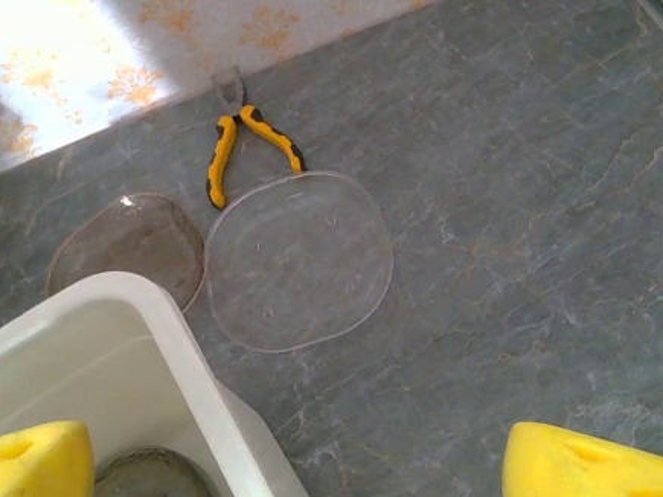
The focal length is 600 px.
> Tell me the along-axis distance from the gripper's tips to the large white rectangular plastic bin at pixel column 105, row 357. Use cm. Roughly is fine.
20
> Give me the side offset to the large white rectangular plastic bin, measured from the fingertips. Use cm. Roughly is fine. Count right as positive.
-11
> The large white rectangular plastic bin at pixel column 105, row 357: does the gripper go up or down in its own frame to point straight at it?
down
